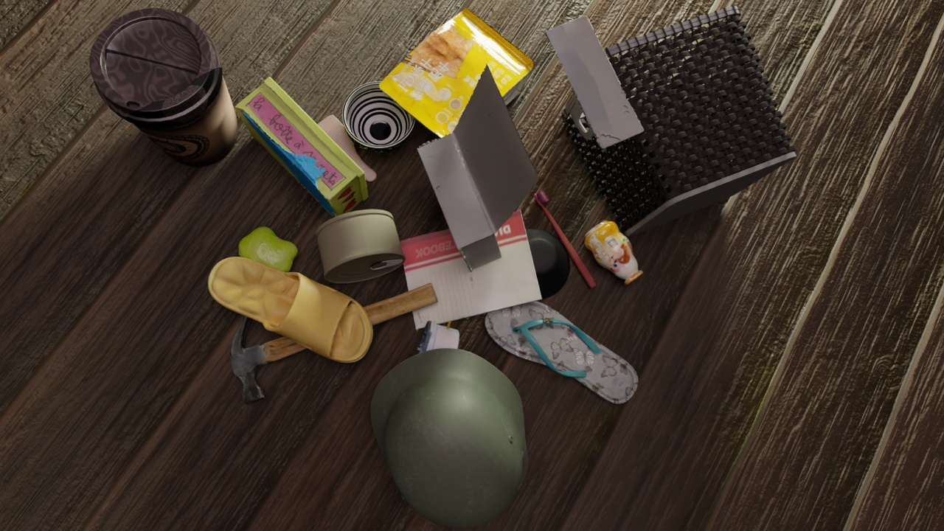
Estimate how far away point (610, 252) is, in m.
1.091
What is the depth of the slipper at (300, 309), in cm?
101.0
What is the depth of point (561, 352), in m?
1.055
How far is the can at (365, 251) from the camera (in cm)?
105.5
